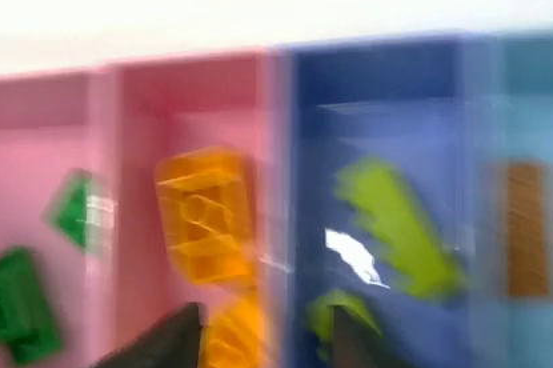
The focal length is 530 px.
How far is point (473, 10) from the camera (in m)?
0.255
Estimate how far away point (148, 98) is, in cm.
24.9
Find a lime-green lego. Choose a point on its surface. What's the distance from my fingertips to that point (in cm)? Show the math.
Where the fingertips would meet: at (264, 316), depth ≈ 14.9 cm
Lime-green lego: at (372, 186), depth ≈ 22.7 cm
Ahead = object depth − fingertip depth = 22.7 − 14.9 = 7.8 cm
Right of the fingertips ≈ 4.4 cm
Down from the fingertips ≈ -4.7 cm
Total distance = √(ahead² + right² + down²) = √(7.8² + 4.4² + (-4.7)²) = 10.1 cm
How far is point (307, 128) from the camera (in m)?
0.250
